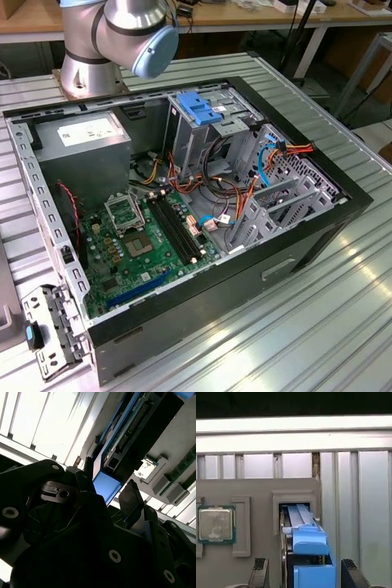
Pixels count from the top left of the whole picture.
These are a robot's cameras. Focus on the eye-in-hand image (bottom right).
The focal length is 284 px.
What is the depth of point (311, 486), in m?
0.288
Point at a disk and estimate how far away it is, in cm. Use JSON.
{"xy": [312, 576], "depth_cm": 13.6}
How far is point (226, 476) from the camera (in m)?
0.292
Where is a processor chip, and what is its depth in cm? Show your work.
Pixel: (215, 523)
Endpoints: (216, 506), (216, 543)
Size in the image = 543 - 506 = 37 px
True size ≈ 3.6 cm
Distance from the camera = focal length × true size / size in the image = 284 × 3.6 / 37 = 27.6 cm
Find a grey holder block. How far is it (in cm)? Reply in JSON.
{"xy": [258, 493], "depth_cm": 28.6}
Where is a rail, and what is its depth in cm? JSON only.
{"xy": [286, 432], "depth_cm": 29.5}
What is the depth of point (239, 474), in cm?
29.4
